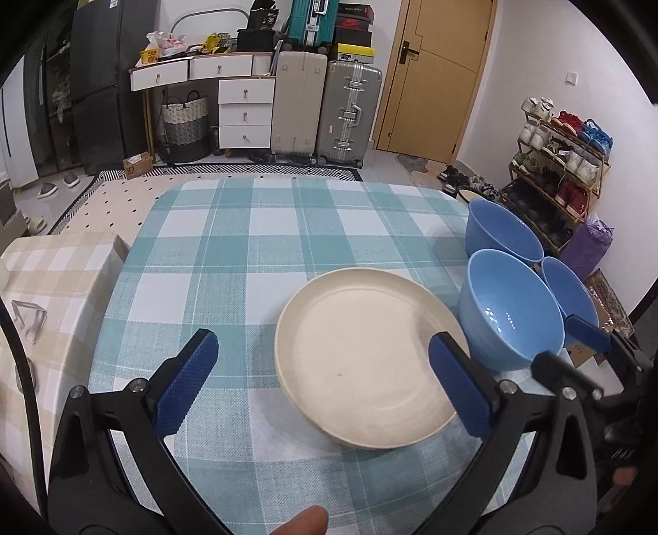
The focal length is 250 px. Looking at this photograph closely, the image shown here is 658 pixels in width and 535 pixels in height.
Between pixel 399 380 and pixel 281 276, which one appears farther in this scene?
pixel 281 276

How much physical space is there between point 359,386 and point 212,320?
17.6 centimetres

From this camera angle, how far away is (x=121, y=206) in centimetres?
111.9

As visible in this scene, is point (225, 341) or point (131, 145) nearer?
point (225, 341)

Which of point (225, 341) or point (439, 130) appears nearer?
point (225, 341)

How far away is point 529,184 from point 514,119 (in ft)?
2.32

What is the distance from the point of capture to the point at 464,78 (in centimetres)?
167.7

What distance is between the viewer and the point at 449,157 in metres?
2.33

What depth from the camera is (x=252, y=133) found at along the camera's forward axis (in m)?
1.51

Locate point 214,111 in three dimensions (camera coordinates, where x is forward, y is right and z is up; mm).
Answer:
(1525, -797, 1090)

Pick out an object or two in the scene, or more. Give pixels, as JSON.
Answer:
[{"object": "beige-clothed table", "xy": [53, 280]}, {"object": "shoe rack", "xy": [563, 165]}]

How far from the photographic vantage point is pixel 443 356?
8.8 cm

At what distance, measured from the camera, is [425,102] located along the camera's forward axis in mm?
1874

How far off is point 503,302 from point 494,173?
2.32 m

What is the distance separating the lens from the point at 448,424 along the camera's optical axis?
0.20 m

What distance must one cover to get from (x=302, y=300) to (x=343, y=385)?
0.10 m

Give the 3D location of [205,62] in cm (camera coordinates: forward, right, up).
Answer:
(108.7, -71.9, 121.4)

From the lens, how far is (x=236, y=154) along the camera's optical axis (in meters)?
1.69
